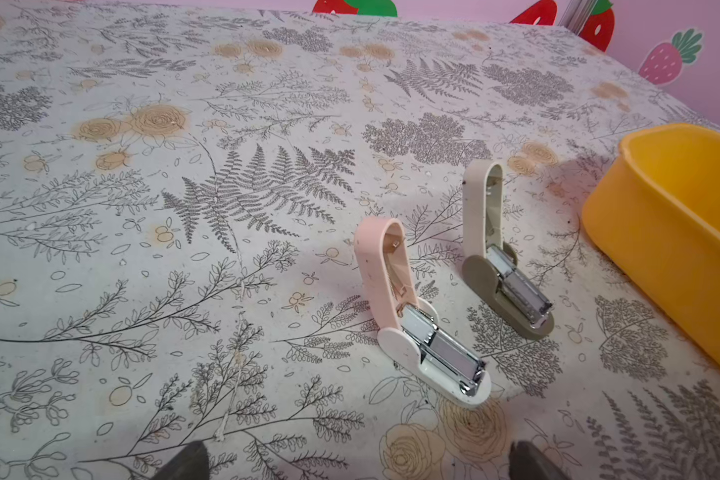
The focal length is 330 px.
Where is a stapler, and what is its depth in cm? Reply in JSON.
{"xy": [492, 273], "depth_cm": 21.3}
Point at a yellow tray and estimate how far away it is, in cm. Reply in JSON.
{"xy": [674, 222], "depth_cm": 21.7}
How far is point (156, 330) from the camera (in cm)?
17.7
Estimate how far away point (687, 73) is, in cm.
56.2
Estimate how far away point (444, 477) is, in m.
0.160
